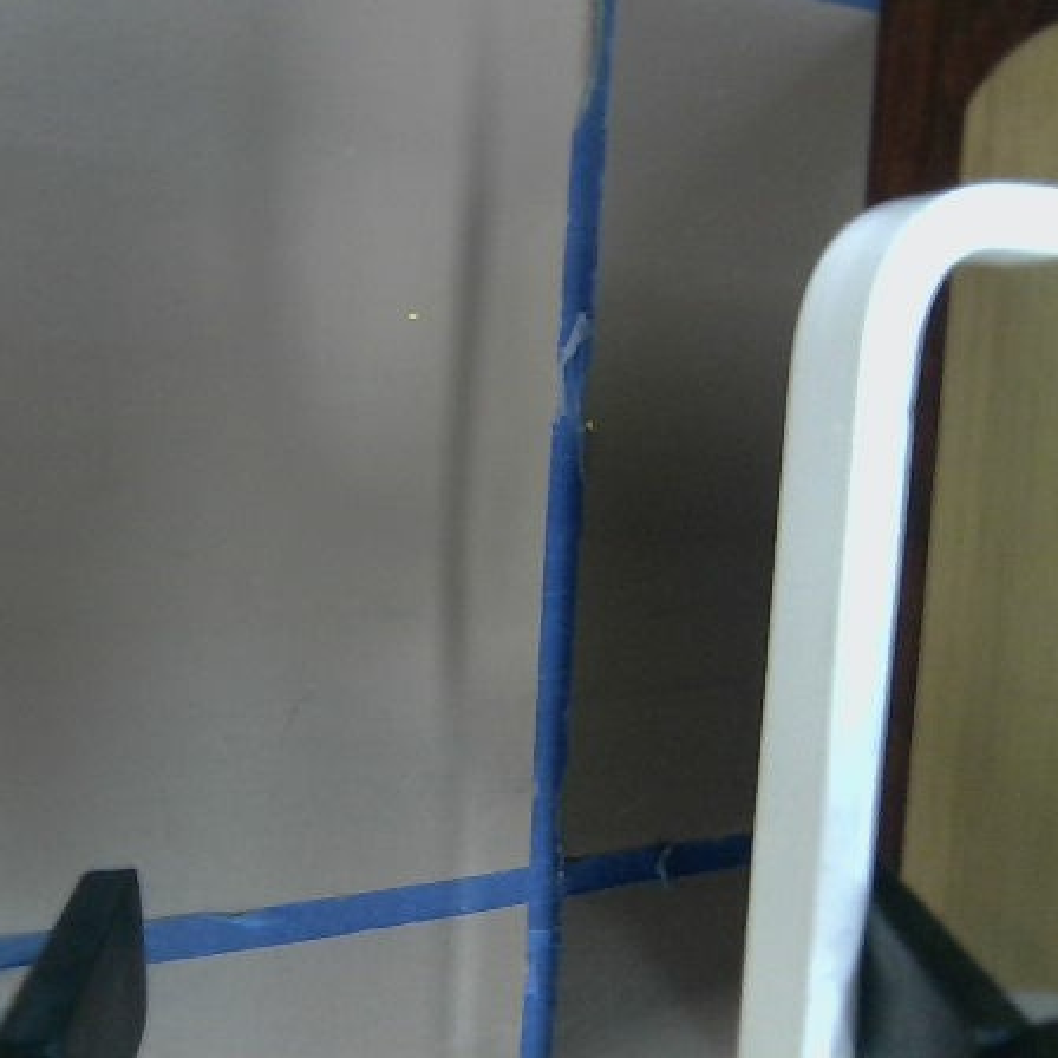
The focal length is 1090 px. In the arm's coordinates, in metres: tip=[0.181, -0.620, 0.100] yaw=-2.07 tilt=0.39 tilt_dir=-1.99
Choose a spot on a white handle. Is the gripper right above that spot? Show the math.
White handle: at (874, 284)
Spot straight below the gripper: (271, 707)
Gap right in the picture ≈ 0.035 m
Gap up in the picture ≈ 0.084 m
Picture right, in the arm's axes = (cos(yaw), sin(yaw)) = (cos(-2.07), sin(-2.07)) = (-0.479, -0.878)
Picture up, in the arm's axes = (-sin(yaw), cos(yaw)) = (0.878, -0.479)
Move = gap right * picture right + gap up * picture up = 0.035 * (-0.479, -0.878) + 0.084 * (0.878, -0.479) = (0.057, -0.071) m
Target = tip + move = (0.181, -0.620) + (0.057, -0.071) = (0.238, -0.691) m
Distance to move = sqrt(0.057^2 + (-0.071)^2) = 0.091 m
Lined up (within 0.02 m)? 0.091 >= 0.02, so no
